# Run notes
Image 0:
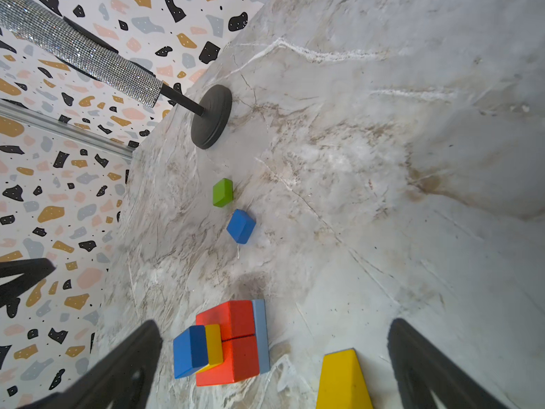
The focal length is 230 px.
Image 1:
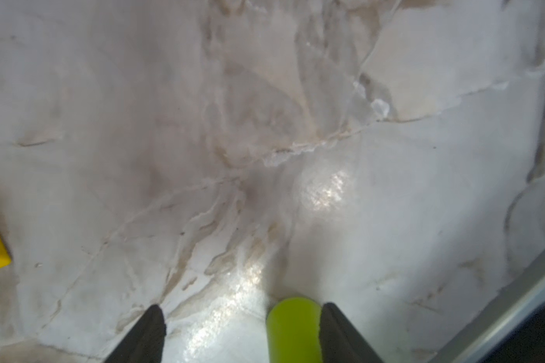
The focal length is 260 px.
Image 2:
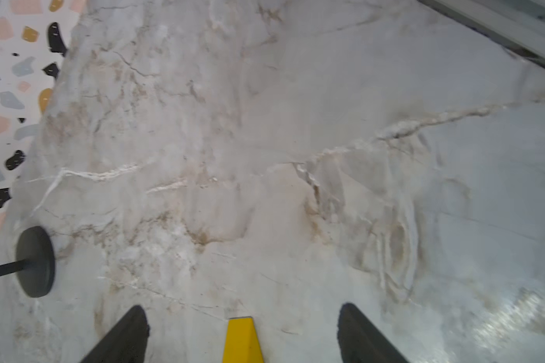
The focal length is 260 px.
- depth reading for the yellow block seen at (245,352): 23.6 cm.
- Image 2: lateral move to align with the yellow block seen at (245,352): 0.5 cm right.
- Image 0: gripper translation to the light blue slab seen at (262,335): 1.0 cm left, then 12.9 cm down, then 8.8 cm forward.
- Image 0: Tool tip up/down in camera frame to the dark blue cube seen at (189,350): Down.
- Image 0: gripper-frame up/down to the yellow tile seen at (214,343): 11.3 cm down.
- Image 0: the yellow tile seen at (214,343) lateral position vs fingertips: 5.1 cm left.
